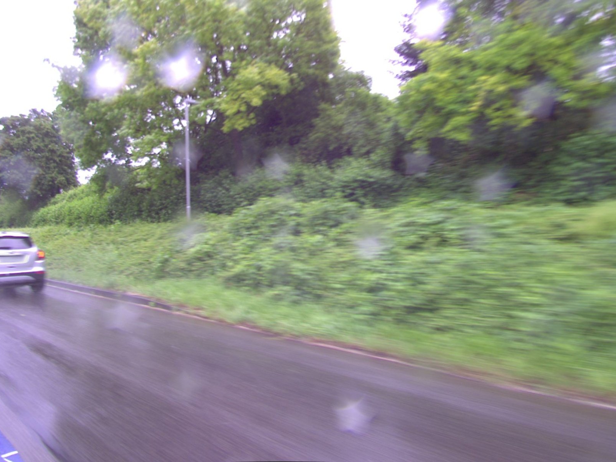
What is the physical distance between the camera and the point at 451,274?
595 centimetres

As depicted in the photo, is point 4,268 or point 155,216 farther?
point 155,216

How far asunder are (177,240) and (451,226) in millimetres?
7337

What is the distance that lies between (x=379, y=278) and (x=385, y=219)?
9.79ft

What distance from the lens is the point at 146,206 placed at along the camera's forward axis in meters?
22.6

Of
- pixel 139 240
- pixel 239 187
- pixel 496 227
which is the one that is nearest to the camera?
pixel 496 227

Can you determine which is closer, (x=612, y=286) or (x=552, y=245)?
(x=612, y=286)

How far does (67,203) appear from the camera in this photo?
32676 millimetres

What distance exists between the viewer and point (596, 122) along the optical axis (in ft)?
39.2

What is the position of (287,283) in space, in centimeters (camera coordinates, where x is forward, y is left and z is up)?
(729, 39, -97)

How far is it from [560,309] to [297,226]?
5541mm

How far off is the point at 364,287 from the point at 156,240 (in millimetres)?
8595

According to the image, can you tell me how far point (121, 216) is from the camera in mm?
25107

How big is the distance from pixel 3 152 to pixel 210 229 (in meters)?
38.1

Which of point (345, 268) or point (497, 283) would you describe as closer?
point (497, 283)

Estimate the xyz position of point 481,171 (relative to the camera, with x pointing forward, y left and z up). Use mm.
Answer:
(14054, -6122, 2057)

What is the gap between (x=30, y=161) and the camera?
3768cm

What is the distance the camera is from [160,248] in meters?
11.7

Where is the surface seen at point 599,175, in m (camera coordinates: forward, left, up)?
(9.62, -6.91, 1.29)

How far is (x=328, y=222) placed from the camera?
8.84 meters

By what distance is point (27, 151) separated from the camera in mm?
39015

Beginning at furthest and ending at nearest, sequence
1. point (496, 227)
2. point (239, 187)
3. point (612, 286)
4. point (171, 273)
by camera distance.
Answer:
1. point (239, 187)
2. point (171, 273)
3. point (496, 227)
4. point (612, 286)

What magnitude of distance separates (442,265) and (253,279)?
3619 mm
